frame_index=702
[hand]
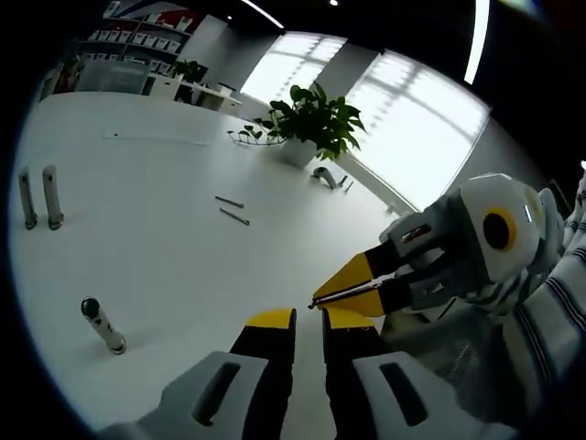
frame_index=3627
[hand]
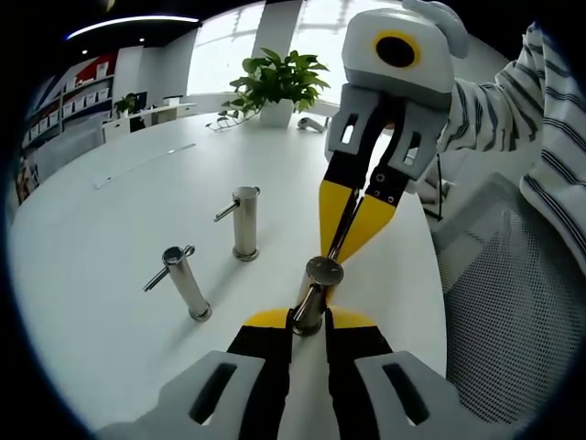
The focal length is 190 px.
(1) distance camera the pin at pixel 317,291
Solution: 9.5 cm from the camera.
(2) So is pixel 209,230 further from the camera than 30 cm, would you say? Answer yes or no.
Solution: No
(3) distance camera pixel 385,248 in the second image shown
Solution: 21.9 cm from the camera.
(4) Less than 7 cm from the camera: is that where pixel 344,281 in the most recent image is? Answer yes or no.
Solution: No
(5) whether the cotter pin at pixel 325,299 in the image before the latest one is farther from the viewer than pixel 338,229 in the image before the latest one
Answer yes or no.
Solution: No
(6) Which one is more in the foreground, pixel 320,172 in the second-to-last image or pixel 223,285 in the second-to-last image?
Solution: Pretty sure it's pixel 223,285 in the second-to-last image.
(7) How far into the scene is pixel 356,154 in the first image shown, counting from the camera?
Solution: Its depth is about 231.1 cm.
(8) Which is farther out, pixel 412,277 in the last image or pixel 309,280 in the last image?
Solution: Pixel 412,277 in the last image, I'd say.
